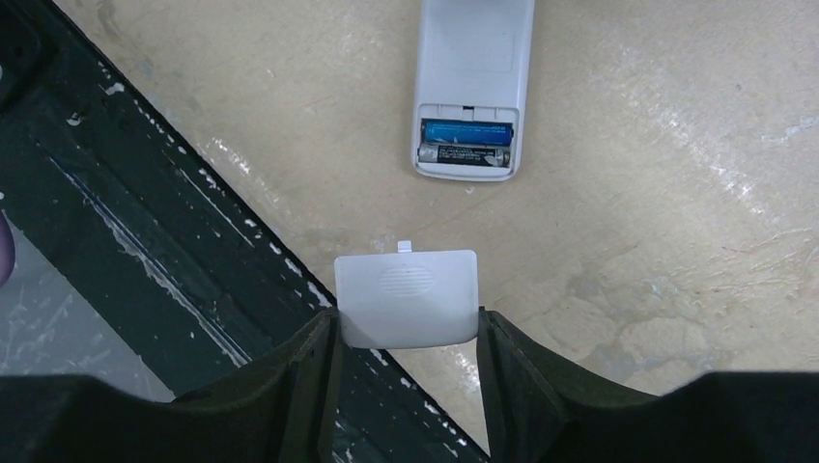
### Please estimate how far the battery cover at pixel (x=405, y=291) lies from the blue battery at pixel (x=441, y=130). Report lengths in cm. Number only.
9.8

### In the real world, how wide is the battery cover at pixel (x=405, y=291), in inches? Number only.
1.9

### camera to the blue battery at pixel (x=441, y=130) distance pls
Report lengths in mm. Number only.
208

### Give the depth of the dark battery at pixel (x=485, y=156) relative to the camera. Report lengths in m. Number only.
0.206

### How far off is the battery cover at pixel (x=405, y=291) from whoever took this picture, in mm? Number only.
142

